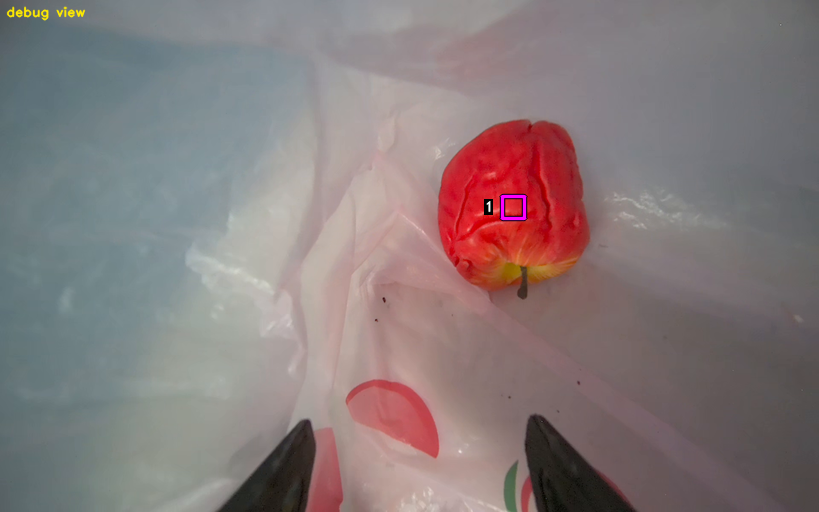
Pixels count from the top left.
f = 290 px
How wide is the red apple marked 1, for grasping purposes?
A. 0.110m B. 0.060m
B
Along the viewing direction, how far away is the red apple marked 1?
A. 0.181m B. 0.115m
B
